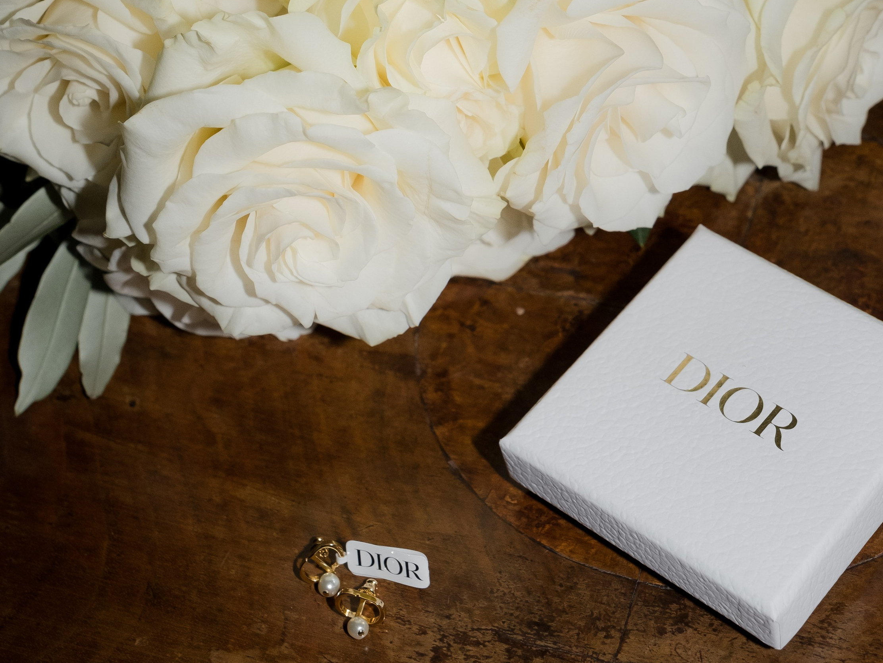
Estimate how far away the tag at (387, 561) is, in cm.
56.2
